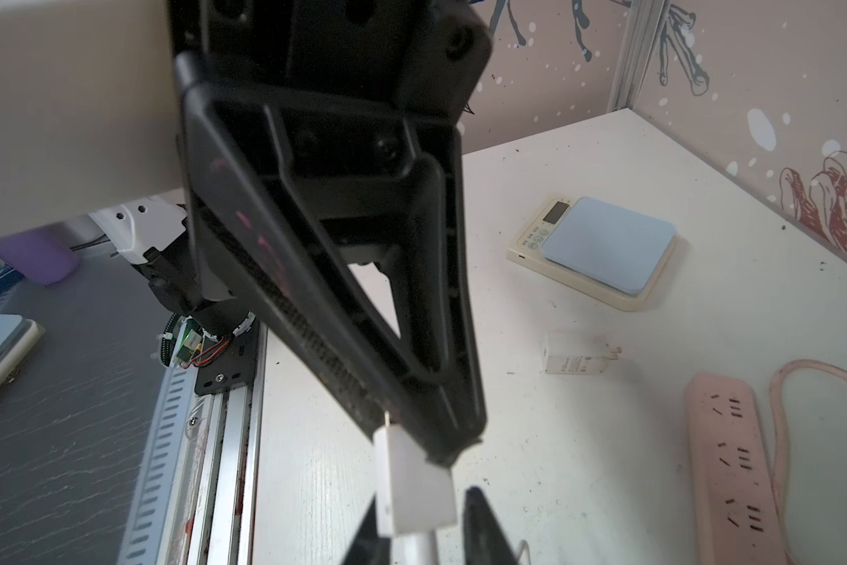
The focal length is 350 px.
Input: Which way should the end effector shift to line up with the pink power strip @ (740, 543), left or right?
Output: Should be right.
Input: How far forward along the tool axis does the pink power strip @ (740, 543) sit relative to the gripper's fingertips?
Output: About 9.3 centimeters along the axis.
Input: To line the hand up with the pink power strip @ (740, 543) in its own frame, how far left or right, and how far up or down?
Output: It's 22.8 centimeters to the right and 16.8 centimeters down in the gripper's frame.
